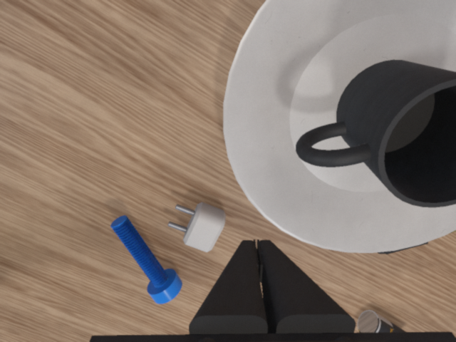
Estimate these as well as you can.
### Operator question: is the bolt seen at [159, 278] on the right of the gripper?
no

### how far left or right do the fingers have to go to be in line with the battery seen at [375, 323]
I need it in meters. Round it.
right by 0.13

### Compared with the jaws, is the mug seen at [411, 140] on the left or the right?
right

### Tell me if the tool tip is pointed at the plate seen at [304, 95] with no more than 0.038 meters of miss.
no

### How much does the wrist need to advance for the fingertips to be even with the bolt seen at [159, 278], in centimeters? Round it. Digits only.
11

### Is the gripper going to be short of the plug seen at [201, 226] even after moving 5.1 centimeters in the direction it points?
yes

